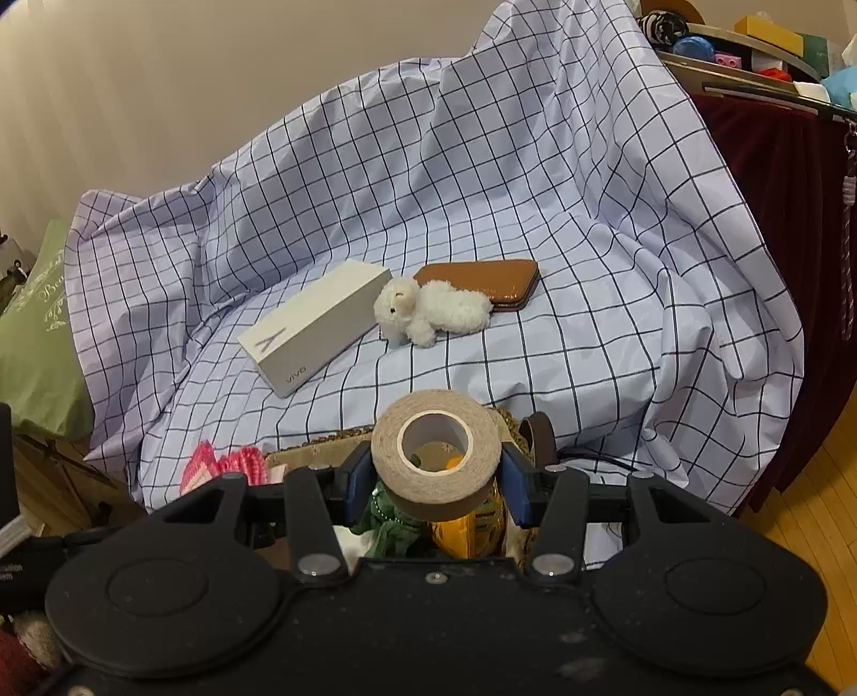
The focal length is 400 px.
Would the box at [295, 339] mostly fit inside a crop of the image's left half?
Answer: yes
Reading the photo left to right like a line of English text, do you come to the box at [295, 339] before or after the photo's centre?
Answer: before
